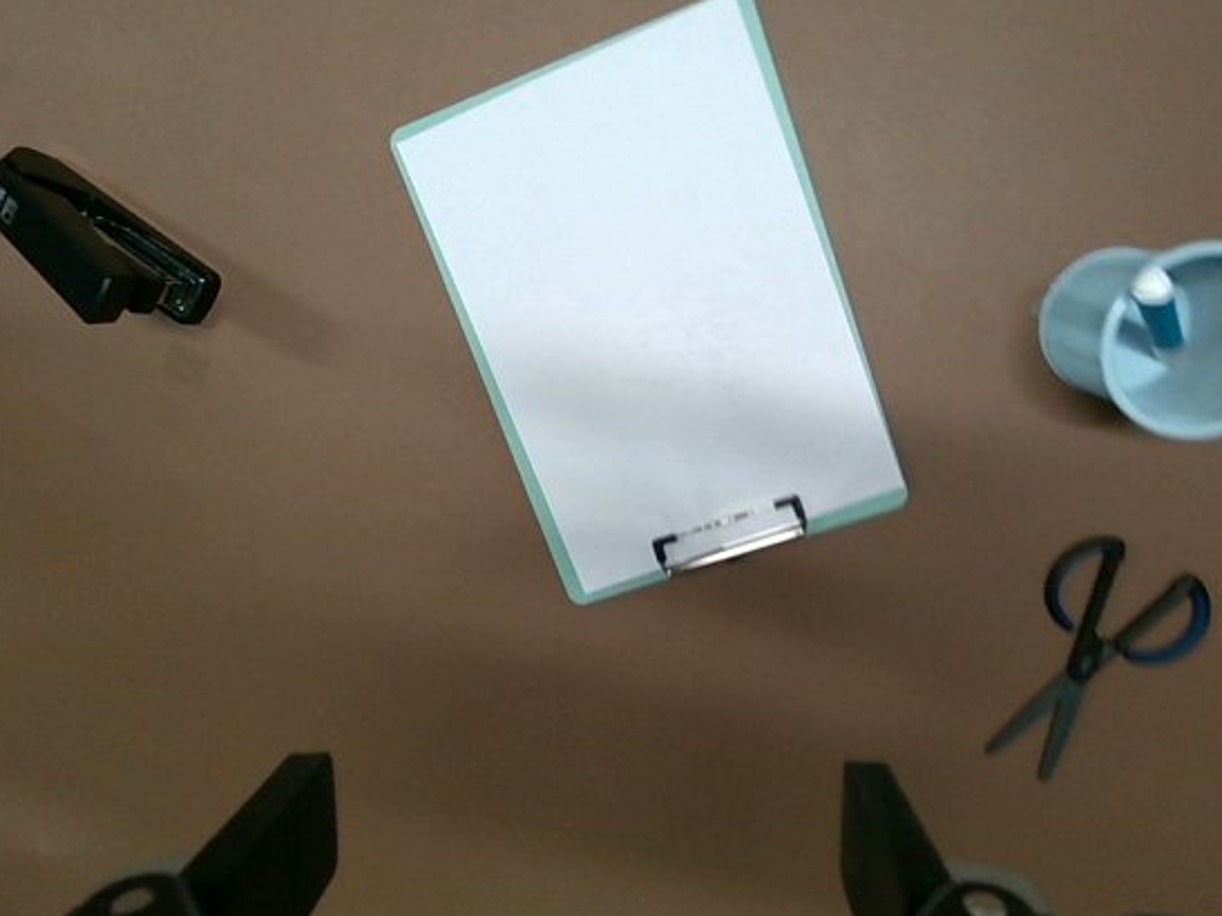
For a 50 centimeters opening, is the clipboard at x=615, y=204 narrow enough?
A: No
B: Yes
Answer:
B: Yes
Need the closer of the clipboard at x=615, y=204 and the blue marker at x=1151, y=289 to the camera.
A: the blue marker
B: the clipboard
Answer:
A: the blue marker
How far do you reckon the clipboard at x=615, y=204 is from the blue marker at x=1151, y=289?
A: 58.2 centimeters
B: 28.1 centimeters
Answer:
B: 28.1 centimeters
